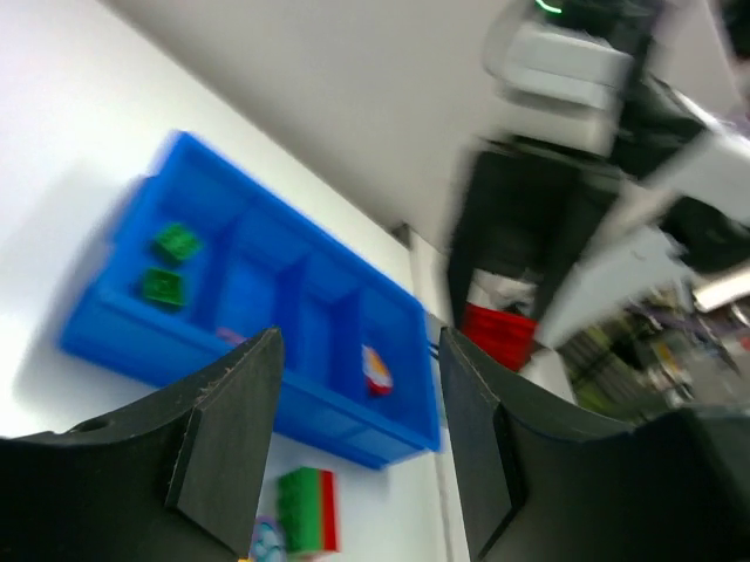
Centering the tool tip on the blue tray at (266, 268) calls for a sideways translation of 11.7 centimetres to the left.
Depth-wise, along the approach, the blue tray lies in front of the fingers by 26.0 centimetres.
The gap from the gripper tips to the green lego at (176, 245) is around 31.8 centimetres.
